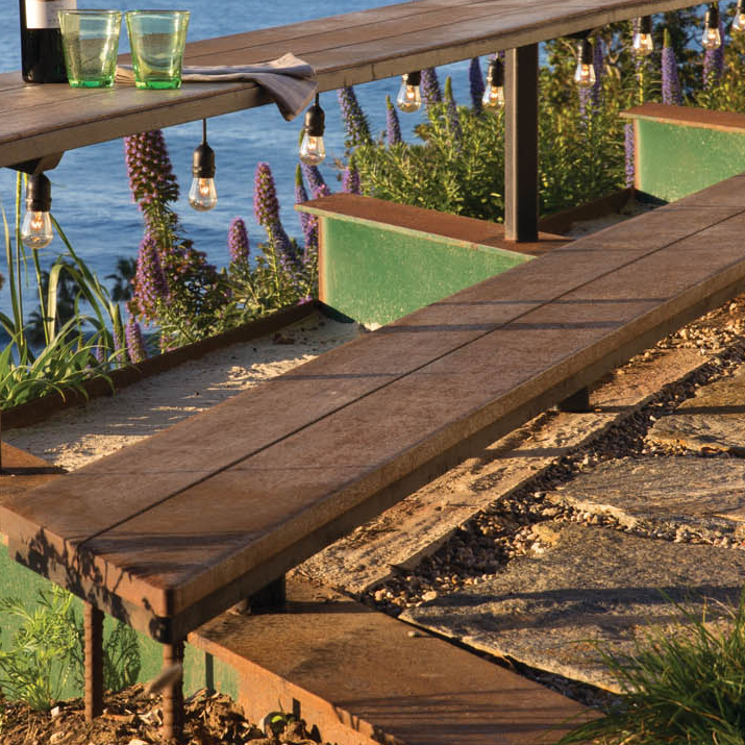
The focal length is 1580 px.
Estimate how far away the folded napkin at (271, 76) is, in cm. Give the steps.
Edge pixels: (183, 68), (302, 113)
True size ~ 23.9 cm
Size in pixels = sqrt((302 - 183)**2 + (113 - 68)**2) = 127 px
Distance from the camera = focal length * true size / size in pixels = 1580 * 23.9 / 127 = 297.3 cm
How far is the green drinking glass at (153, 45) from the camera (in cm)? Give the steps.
Edge pixels: (157, 9), (157, 89)
True size ~ 14.2 cm
Size in pixels = 89 - 9 = 80 px
Distance from the camera = focal length * true size / size in pixels = 1580 * 14.2 / 80 = 280.4 cm
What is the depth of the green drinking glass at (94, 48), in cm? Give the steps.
Edge pixels: (90, 9), (90, 88)
True size ~ 14.5 cm
Size in pixels = 88 - 9 = 79 px
Distance from the camera = focal length * true size / size in pixels = 1580 * 14.5 / 79 = 290.0 cm
